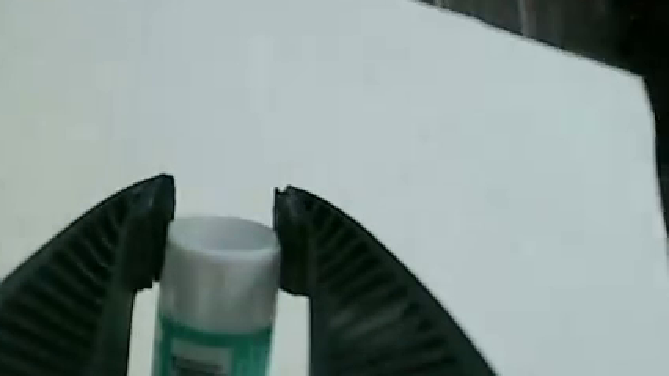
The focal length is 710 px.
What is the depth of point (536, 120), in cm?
50.3
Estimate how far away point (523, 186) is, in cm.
47.8
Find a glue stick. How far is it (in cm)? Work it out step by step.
Pixel: (222, 260)
Opposite edges: (156, 337), (269, 348)
Apparent span = √((269 − 156)² + (348 − 337)²) = 114 px
Real span ≈ 2.0 cm
Distance = focal length × real span ÷ apparent span = 710 × 2.0 ÷ 114 = 12.5 cm
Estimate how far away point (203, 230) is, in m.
0.126
